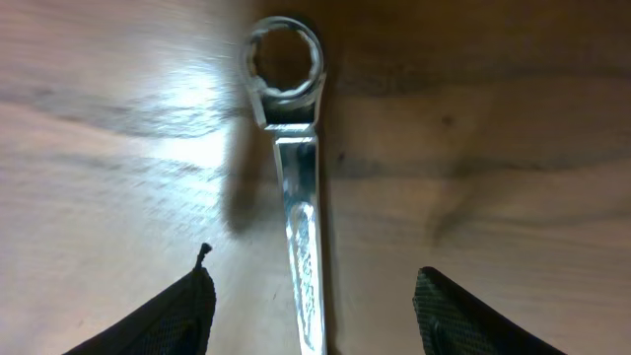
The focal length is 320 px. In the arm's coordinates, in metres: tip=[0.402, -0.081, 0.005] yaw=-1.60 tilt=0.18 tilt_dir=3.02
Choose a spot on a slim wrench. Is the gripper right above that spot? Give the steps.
Slim wrench: pixel (286, 108)
Going straight down, the gripper lands at: (312, 268)
Gap right in the image ≈ -0.007 m
Gap up in the image ≈ 0.053 m
Image right, in the arm's axes = (cos(yaw), sin(yaw)) = (cos(-1.60), sin(-1.60)) = (-0.029, -1.000)
Image up, in the arm's axes = (-sin(yaw), cos(yaw)) = (1.000, -0.029)
Move = gap right × image right + gap up × image up = -0.007 × (-0.029, -1.000) + 0.053 × (1.000, -0.029) = (0.053, 0.005) m
Goal = tip + move = (0.402, -0.081) + (0.053, 0.005) = (0.455, -0.076) m
Distance to move = √(0.053² + 0.005²) = 0.053 m
Lined up (within 0.02 m)? 0.053 ≥ 0.02, so no
